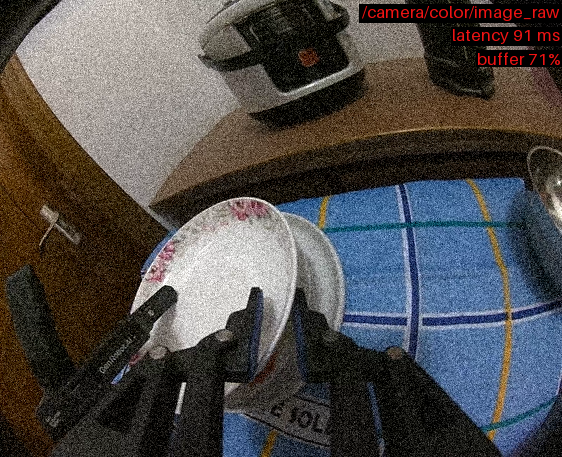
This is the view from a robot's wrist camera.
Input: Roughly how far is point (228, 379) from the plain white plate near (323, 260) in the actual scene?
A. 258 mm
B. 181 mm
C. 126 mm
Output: C
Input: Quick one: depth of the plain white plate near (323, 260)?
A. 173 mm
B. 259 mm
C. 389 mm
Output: A
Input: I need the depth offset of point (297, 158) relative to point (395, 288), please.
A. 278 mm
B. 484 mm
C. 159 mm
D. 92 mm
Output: D
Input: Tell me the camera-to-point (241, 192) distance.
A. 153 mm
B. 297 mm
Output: B
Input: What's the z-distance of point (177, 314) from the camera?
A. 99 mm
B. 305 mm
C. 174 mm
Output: C
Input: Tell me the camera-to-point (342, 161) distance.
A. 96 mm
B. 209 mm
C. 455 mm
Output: B
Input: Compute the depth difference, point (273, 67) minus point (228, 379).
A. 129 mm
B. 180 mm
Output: A
